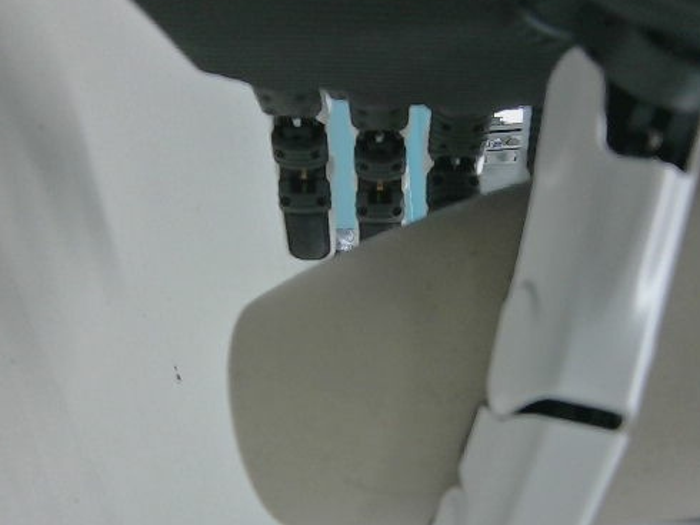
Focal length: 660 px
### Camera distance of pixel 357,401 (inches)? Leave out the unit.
4.2

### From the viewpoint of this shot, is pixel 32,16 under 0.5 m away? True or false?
True

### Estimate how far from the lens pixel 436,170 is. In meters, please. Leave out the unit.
0.196

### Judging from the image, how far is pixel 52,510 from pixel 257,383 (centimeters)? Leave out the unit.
18.5

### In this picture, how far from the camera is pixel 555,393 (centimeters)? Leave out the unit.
8.0

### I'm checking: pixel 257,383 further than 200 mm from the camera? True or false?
False

